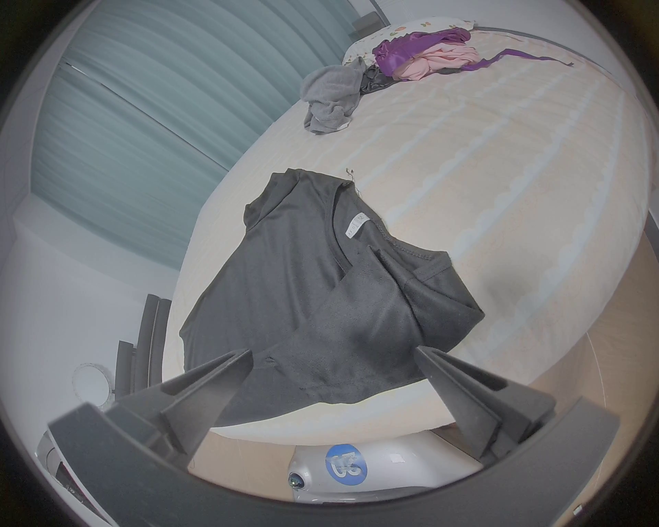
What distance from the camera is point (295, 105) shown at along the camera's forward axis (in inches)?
34.01

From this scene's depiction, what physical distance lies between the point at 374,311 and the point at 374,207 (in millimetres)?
130

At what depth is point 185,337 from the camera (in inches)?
16.49

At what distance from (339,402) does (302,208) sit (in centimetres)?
27.2

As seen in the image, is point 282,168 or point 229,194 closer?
point 282,168

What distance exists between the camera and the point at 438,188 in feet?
0.55

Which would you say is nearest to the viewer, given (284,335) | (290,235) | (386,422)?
(386,422)

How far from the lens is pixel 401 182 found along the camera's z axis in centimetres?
20.0

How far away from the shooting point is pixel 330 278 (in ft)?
0.65

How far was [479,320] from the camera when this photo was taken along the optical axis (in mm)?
103

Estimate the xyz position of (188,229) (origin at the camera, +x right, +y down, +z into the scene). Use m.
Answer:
(-1.599, -0.382, 1.677)

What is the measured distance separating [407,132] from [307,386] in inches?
14.43

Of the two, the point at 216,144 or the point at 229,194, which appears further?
the point at 216,144

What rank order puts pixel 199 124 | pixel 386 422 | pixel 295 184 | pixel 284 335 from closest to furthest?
pixel 386 422, pixel 284 335, pixel 295 184, pixel 199 124

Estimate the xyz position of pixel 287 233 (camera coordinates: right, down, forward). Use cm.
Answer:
(-6.7, -4.9, 28.5)

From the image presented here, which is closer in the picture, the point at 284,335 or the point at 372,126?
the point at 284,335

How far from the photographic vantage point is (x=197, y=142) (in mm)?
1082

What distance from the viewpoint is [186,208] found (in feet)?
4.87

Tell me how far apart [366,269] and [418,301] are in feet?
0.17

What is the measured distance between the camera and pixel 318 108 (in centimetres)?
33.3

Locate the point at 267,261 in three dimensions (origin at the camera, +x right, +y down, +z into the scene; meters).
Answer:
(-0.102, -0.002, 0.289)

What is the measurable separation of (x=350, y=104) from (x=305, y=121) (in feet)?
0.52

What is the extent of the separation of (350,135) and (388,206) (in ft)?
0.73
